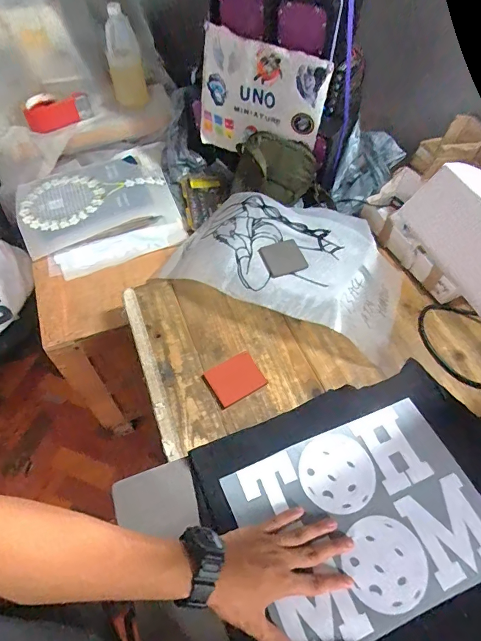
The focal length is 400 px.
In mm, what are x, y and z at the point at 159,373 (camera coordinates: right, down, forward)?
(-147, 96, 723)

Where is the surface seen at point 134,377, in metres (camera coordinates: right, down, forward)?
(-0.279, 0.149, 1.045)

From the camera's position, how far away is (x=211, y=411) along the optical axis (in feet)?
2.266

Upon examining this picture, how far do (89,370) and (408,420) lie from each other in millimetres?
725

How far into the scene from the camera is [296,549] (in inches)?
17.77

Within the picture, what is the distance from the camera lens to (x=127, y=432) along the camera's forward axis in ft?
4.334

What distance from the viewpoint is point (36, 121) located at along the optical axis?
1084mm

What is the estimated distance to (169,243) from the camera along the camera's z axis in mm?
997

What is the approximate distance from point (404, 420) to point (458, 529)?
0.139 meters

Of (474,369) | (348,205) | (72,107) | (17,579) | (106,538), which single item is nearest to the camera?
(17,579)

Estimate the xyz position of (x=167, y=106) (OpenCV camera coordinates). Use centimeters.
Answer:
(-20.4, -60.0, 111.6)

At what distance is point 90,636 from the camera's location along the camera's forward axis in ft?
1.171

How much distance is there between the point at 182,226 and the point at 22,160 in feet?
1.573

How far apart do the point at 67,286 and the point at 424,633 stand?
90.5cm

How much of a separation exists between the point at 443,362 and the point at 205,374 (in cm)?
45.1

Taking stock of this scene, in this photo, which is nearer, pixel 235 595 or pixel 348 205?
pixel 235 595

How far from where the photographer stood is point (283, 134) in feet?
2.980

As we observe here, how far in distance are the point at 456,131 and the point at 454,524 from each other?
0.804 meters

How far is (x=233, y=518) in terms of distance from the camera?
480mm

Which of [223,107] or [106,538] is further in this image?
[223,107]

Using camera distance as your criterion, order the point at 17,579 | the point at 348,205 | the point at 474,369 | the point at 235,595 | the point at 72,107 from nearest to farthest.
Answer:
the point at 17,579
the point at 235,595
the point at 474,369
the point at 348,205
the point at 72,107

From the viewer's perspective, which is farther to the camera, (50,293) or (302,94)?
(50,293)

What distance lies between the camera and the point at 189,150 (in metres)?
1.078
